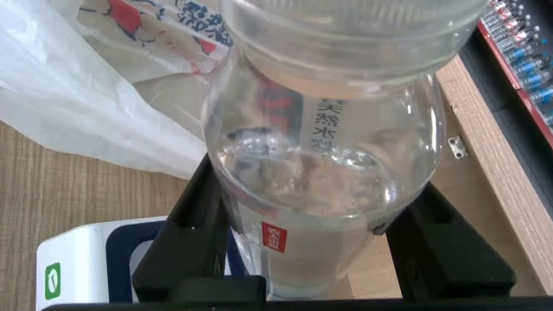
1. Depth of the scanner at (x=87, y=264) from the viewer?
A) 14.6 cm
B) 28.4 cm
A
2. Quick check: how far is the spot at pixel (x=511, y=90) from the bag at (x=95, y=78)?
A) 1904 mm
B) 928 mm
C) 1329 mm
A
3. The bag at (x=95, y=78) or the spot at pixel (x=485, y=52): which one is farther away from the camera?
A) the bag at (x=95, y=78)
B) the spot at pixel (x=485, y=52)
B
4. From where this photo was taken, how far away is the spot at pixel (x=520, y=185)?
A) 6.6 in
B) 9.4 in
B
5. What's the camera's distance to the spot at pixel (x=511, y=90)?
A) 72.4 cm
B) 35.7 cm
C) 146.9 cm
C
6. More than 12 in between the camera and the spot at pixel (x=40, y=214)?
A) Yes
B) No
B
